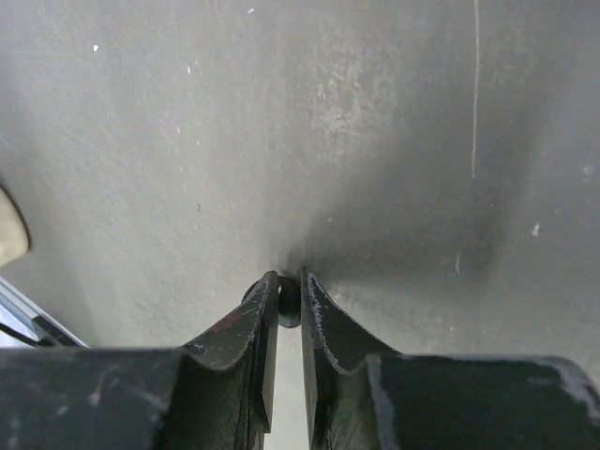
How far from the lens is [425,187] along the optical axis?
0.111m

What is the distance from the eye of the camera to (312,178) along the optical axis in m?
0.133

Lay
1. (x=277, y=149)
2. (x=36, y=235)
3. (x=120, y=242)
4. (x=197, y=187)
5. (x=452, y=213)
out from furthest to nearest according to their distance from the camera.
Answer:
(x=36, y=235) → (x=120, y=242) → (x=197, y=187) → (x=277, y=149) → (x=452, y=213)

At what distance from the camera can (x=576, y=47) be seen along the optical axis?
7.9 centimetres

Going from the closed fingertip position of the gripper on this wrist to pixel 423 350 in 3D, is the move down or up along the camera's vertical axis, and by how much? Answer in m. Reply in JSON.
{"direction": "down", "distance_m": 0.025}

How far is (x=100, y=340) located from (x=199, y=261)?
22.5cm

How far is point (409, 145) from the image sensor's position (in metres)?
0.108

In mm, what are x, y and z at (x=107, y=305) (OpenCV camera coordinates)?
(-159, 63, 300)

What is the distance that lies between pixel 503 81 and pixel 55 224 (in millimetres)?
321

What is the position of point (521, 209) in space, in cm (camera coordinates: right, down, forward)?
(6.0, -0.5, 9.8)

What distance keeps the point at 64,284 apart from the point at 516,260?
14.64 inches

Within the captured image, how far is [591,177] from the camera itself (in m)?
0.087

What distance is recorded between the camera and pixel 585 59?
0.260 feet

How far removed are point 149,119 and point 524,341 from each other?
0.574 ft

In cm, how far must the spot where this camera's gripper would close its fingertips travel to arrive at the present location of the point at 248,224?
3.1

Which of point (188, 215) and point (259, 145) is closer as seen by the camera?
point (259, 145)

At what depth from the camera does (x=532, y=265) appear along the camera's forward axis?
102mm

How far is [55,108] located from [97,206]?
63 millimetres

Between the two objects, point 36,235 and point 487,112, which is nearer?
point 487,112

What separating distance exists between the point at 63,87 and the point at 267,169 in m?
0.146

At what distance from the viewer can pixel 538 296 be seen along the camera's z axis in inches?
4.12

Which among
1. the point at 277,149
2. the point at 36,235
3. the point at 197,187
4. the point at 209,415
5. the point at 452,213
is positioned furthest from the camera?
the point at 36,235

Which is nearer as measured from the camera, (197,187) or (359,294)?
(359,294)

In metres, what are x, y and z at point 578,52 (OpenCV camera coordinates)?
(0.061, -0.038, 0.079)

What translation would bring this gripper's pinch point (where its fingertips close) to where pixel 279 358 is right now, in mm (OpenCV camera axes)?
(-7, 48, 41)

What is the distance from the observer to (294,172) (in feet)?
0.447

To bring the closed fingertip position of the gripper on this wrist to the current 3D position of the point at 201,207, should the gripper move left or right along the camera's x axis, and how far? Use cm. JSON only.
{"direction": "left", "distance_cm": 4.4}
